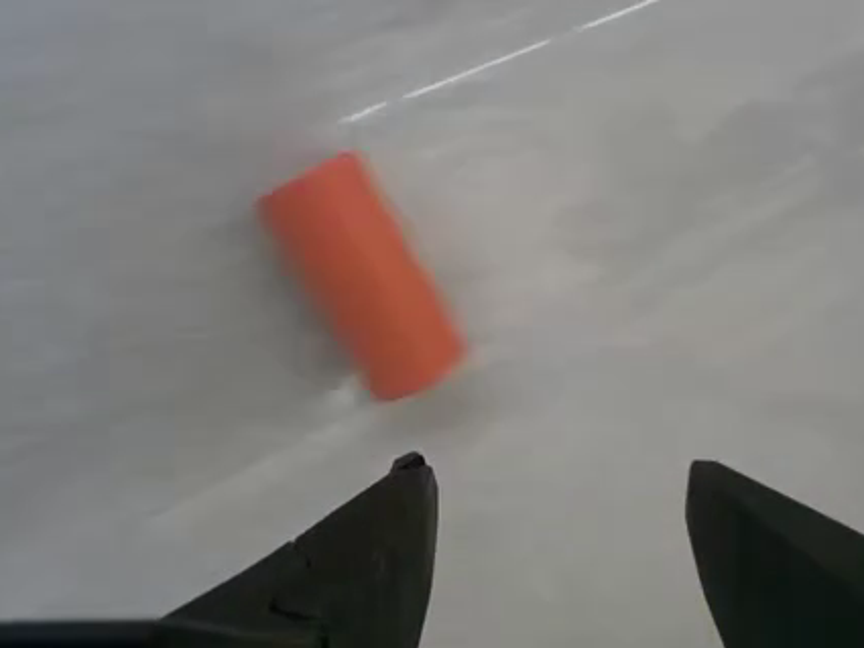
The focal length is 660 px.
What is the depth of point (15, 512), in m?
0.170
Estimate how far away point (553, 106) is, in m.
0.208
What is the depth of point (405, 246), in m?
0.177
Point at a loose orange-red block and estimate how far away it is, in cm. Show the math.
Position in the image: (364, 275)
Edges: (303, 176), (428, 388)
Span in pixels = sqrt((428 - 303)**2 + (388 - 176)**2) = 246 px
Real span ~ 6.1 cm
Depth = focal length * real span / span in pixels = 660 * 6.1 / 246 = 16.4 cm
